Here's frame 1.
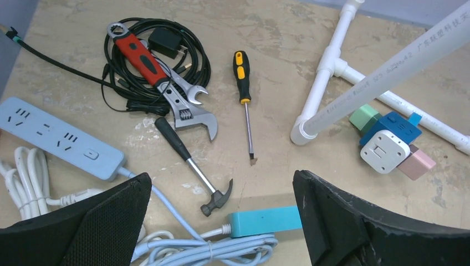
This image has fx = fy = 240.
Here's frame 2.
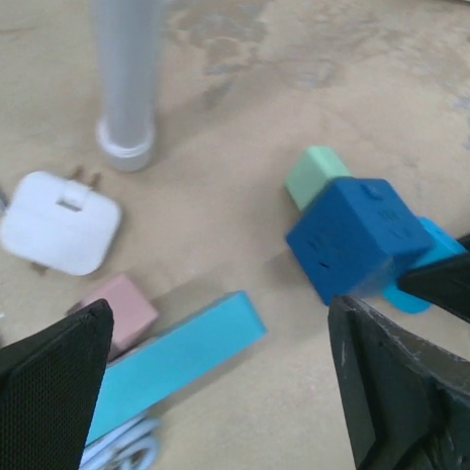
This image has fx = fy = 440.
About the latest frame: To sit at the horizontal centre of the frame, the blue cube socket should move left.
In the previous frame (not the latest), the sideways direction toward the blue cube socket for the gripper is right.
